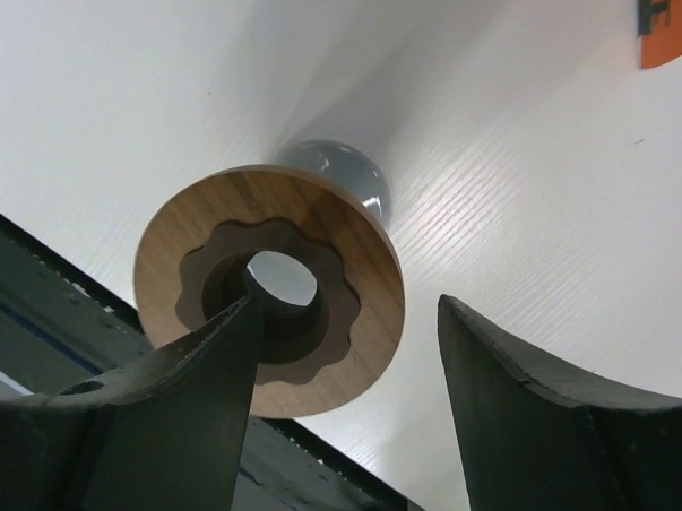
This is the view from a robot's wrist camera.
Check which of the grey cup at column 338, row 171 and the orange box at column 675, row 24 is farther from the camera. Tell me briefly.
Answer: I'd go with the grey cup.
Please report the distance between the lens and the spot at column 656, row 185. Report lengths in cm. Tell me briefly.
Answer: 26.1 cm from the camera.
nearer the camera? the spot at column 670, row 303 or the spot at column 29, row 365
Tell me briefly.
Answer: The spot at column 670, row 303 is the nearer one.
